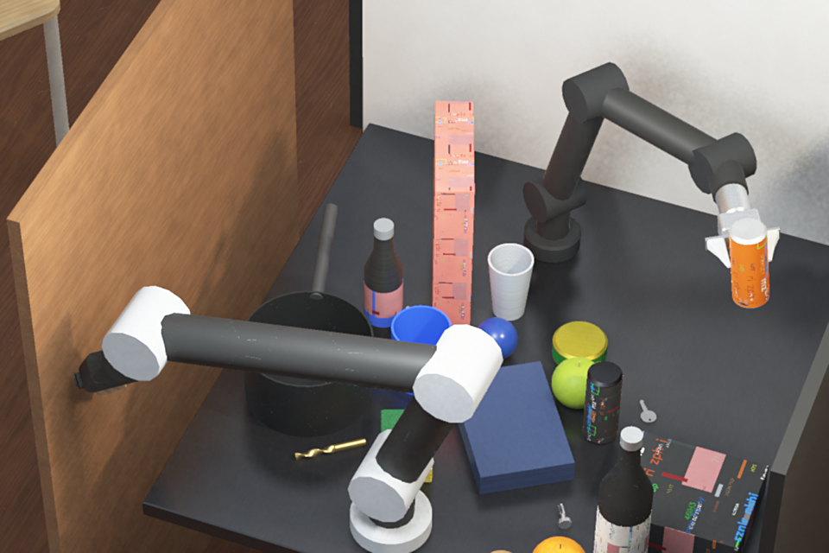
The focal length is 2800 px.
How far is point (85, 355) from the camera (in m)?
4.146
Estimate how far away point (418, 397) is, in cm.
379.6
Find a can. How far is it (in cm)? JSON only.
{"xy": [602, 402], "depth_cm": 414.3}
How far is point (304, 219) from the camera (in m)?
5.571
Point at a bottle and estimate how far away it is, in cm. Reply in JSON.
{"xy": [382, 281], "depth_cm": 425.5}
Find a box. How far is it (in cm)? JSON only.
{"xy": [517, 433], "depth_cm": 417.4}
